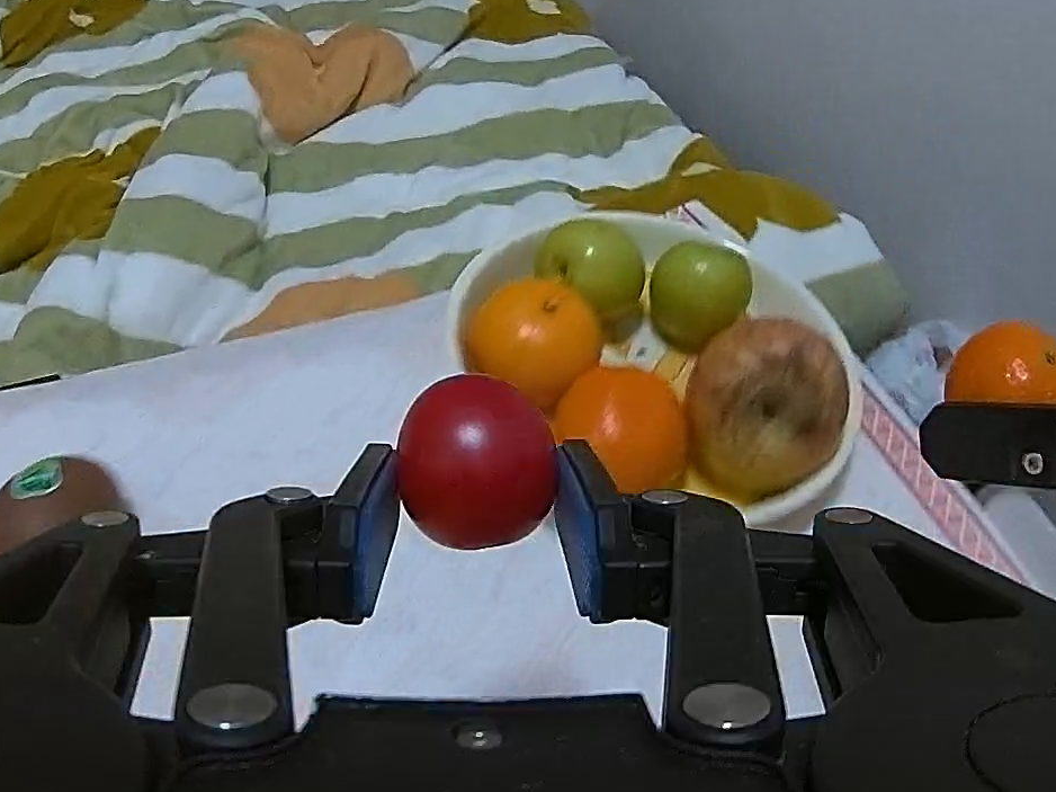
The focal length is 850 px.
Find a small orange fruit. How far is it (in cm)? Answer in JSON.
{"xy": [1010, 361], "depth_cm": 16.9}
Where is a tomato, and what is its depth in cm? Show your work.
Position in the image: (472, 452)
Edge pixels: (476, 374), (476, 548)
Size in the image = 548 − 374 = 174 px
Real size ≈ 3.1 cm
Depth = focal length × real size ÷ size in the image = 850 × 3.1 ÷ 174 = 15.1 cm
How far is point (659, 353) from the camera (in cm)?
41.8
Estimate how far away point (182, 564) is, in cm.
9.7
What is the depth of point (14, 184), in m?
0.752
